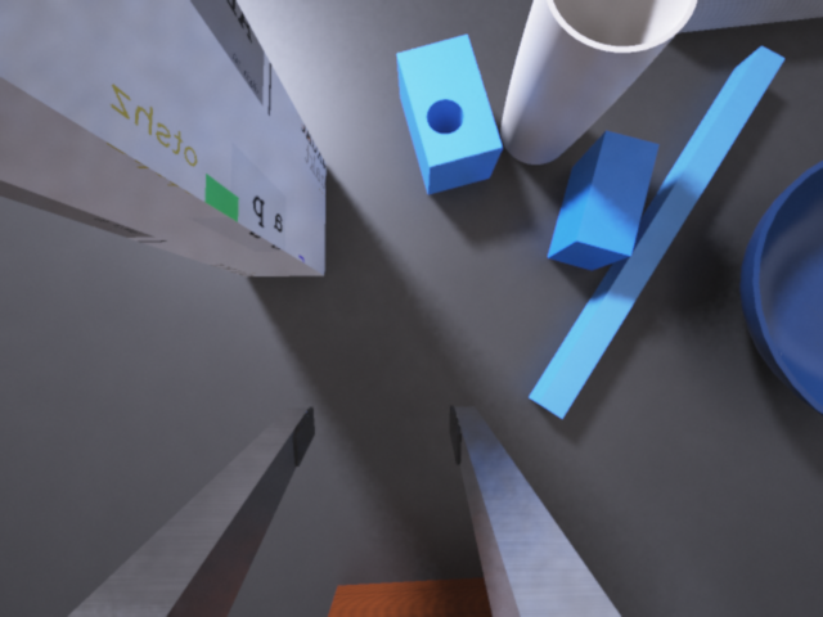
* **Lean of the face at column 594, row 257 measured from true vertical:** 0°
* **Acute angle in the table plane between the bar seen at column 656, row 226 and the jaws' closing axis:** 56°
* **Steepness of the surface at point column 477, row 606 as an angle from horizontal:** 90°
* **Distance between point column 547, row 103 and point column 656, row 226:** 4 in
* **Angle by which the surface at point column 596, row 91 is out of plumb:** 2°
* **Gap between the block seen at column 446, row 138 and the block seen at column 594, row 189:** 2 in
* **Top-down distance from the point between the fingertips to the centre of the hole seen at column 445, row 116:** 6 in
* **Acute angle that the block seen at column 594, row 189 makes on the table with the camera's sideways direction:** 73°
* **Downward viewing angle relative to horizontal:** 85°
